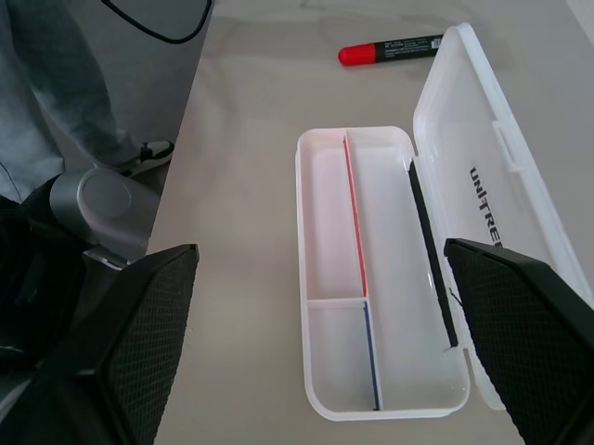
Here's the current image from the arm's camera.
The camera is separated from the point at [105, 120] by 36.2 inches.
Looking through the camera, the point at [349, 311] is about 9.0 inches away.
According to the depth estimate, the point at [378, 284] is 9.3 inches from the camera.
